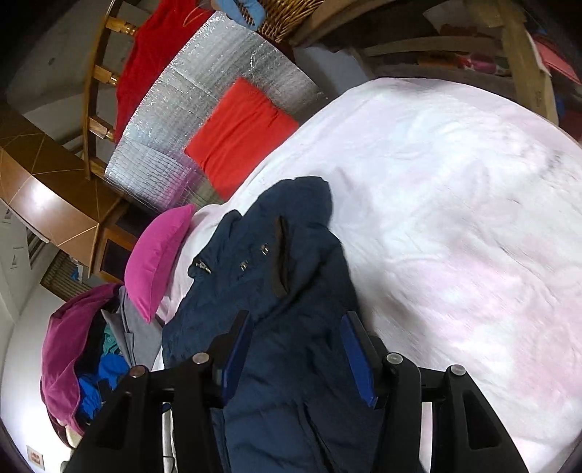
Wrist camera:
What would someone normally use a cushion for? It is used to rest on or lean against comfortably.
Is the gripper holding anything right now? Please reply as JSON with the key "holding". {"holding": null}
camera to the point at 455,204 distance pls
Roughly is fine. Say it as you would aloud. Seven inches.
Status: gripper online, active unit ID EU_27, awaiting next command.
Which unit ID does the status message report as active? EU_27
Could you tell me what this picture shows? A dark jacket lies on a white patterned bedspread beside red, pink and silvery-grey cushions, with black gripper fingers at the bottom edge.
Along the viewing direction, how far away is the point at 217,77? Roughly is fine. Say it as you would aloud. Twenty-five inches.
